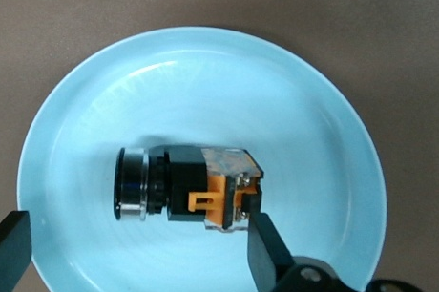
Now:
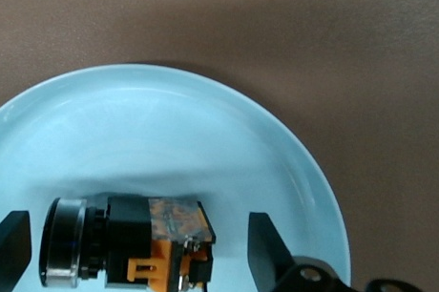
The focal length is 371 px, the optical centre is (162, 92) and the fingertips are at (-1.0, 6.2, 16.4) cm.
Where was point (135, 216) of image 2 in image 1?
[191, 159]
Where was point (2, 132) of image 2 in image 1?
[69, 97]
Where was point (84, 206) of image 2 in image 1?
[147, 153]
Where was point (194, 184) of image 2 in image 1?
[242, 135]
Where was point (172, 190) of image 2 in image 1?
[221, 140]
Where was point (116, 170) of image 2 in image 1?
[171, 124]
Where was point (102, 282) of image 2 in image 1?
[166, 216]
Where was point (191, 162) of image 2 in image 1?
[238, 114]
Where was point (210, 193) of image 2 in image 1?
[256, 142]
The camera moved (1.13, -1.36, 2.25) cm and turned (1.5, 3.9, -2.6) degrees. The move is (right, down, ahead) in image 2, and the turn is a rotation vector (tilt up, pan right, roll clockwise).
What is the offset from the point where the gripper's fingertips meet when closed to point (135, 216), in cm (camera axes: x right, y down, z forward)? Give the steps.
Match in image 1: (191, 159)
Lens distortion: small
With the camera's turn undone = (191, 159) rotated by (-1.5, -3.9, 2.6) degrees = (162, 170)
Parallax in y = 170 − 216 = -46 px
Pixels from centre = 170 − 92 = 78 px
Depth = (focal length × move down − pixels from centre × move ahead) / parallax = (371 × (-1.36) − 78 × 2.25) / (-46) = (-504.56 − 175.5) / (-46) = -680.06 / (-46) = 14.8 cm
Right of the camera = (x − centre x) × depth / focal length = (135 − 162) × 14.8 / 371 = -1.1 cm
Down from the camera = (y − centre y) × depth / focal length = (216 − 92) × 14.8 / 371 = 4.9 cm
From the fingertips = (right, down, depth) − fingertips = (-1.1, 4.9, 14.8) − (-1.0, 6.2, 16.4) = (-0.1, -1.3, -1.6) cm
Between the fingers? maybe
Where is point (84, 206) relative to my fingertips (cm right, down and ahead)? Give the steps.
Match in image 1: (147, 153)
Lens distortion: small
With the camera's turn undone = (147, 153) rotated by (-1.5, -3.9, 2.6) degrees = (118, 162)
Parallax in y = 162 − 206 = -44 px
Pixels from centre = 162 − 92 = 70 px
Depth = (focal length × move down − pixels from centre × move ahead) / parallax = (371 × (-1.36) − 70 × 2.25) / (-44) = (-504.56 − 157.5) / (-44) = -662.06 / (-44) = 15.0 cm
Right of the camera = (x − centre x) × depth / focal length = (84 − 162) × 15.0 / 371 = -3.2 cm
Down from the camera = (y − centre y) × depth / focal length = (206 − 92) × 15.0 / 371 = 4.6 cm
From the fingertips = (right, down, depth) − fingertips = (-3.2, 4.6, 15.0) − (-1.0, 6.2, 16.4) = (-2.2, -1.6, -1.4) cm
Between the fingers? maybe
